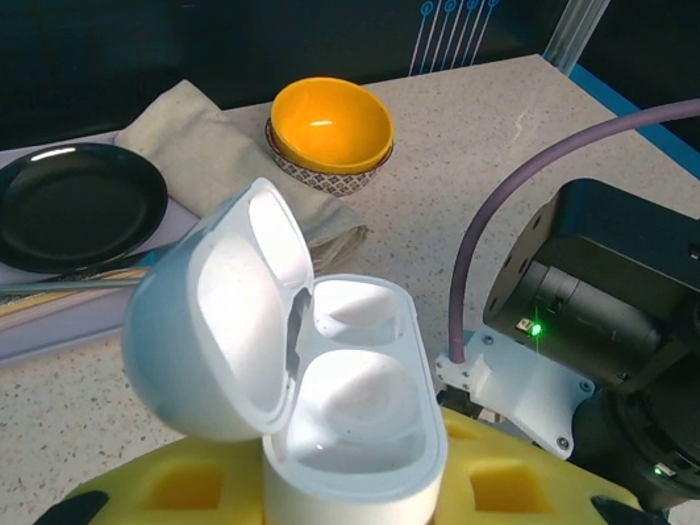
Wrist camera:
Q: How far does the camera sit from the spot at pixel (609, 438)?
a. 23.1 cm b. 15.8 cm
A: a
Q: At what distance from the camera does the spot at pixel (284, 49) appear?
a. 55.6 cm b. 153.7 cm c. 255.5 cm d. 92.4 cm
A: a
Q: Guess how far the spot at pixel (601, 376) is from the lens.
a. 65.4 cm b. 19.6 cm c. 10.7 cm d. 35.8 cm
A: b
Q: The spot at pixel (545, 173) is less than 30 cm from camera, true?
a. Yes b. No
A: b
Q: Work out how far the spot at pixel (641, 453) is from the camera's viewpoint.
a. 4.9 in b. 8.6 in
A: b
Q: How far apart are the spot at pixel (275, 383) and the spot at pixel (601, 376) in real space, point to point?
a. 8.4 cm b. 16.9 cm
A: b
